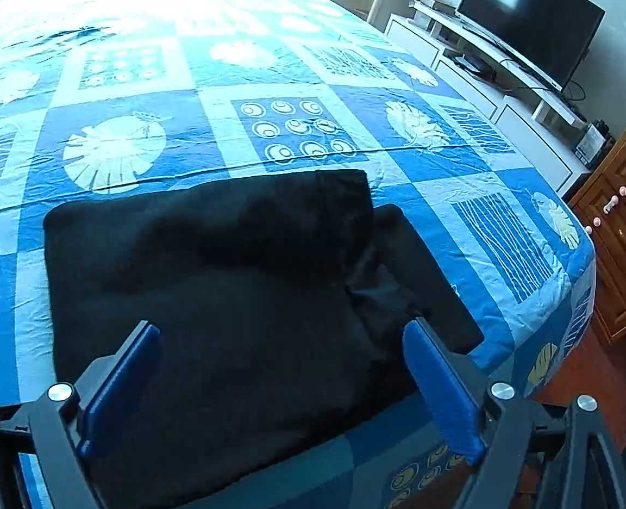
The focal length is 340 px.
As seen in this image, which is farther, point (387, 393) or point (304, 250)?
point (304, 250)

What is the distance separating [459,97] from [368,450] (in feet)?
2.588

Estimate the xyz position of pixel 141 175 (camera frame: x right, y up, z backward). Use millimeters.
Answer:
(-166, 76, -288)

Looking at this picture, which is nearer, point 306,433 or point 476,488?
point 476,488

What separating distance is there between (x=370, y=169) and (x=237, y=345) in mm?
282

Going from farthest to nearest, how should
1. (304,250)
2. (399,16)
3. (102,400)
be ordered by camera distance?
(399,16)
(304,250)
(102,400)

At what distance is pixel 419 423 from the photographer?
230 mm

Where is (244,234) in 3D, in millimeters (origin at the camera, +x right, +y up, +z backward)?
(-45, 13, -218)

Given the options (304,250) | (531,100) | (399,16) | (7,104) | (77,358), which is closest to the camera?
(77,358)

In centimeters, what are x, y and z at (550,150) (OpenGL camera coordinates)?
(104.3, 42.1, -112.7)

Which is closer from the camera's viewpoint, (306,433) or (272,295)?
(306,433)

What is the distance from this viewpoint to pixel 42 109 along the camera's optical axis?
302 millimetres

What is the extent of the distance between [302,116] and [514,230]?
0.344 metres

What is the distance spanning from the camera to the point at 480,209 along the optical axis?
0.420 meters

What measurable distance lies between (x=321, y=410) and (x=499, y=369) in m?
0.221

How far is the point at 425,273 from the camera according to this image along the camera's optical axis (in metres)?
0.270

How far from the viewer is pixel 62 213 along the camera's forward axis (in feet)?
0.627

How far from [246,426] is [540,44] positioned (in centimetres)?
184.0

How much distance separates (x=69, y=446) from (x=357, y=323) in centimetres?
18.7

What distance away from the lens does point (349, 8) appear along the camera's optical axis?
6.632 feet

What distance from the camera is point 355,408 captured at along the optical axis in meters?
0.189

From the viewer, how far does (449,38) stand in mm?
1617

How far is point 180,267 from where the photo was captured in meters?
0.199
